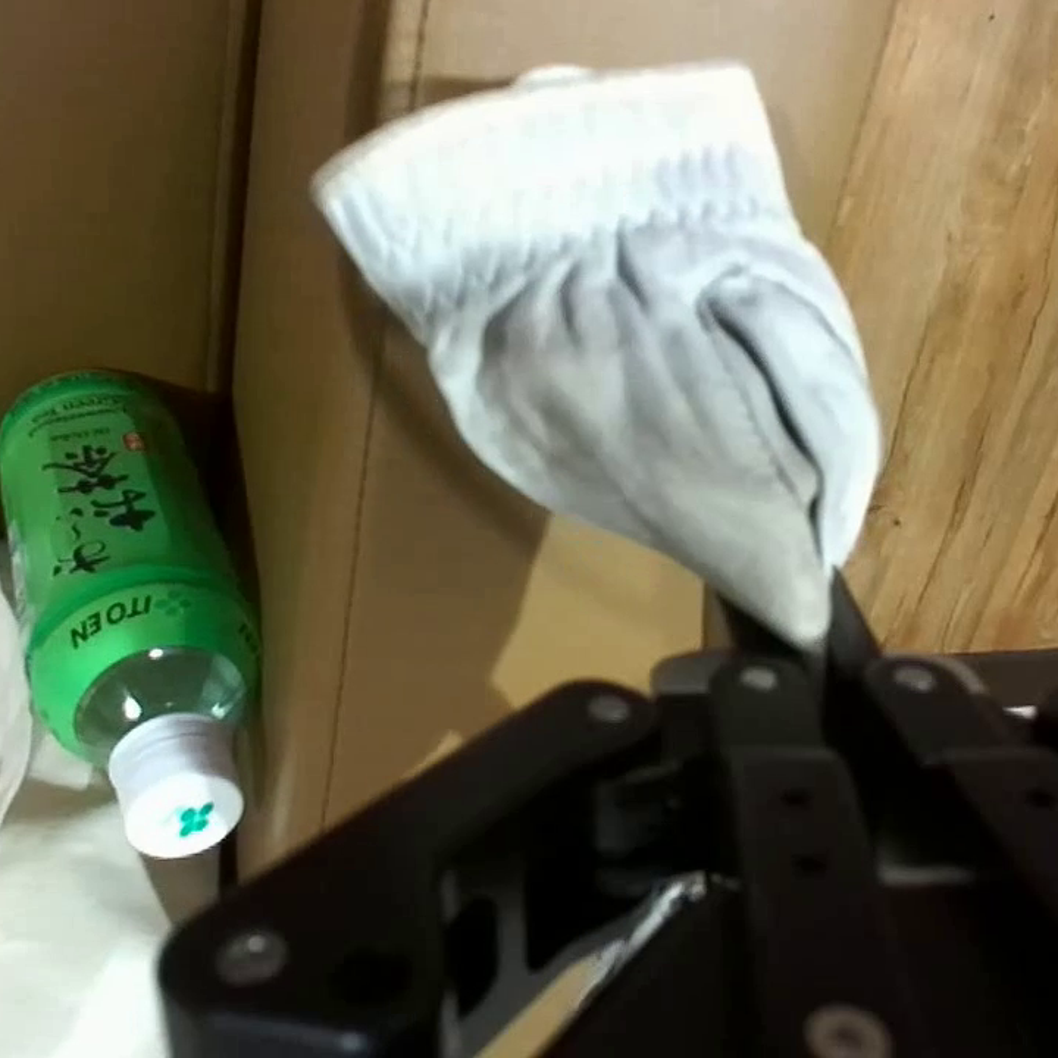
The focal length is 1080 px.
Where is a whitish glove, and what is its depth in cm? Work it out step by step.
Pixel: (562, 218)
Endpoints: (466, 440), (836, 286)
Apparent size = √((836 − 466)² + (440 − 286)²) = 401 px
Physical size ≈ 5.9 cm
Depth = focal length × physical size ÷ apparent size = 1080 × 5.9 ÷ 401 = 15.9 cm
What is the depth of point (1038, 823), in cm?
9.4
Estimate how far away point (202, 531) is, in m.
0.354
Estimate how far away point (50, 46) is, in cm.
36.7
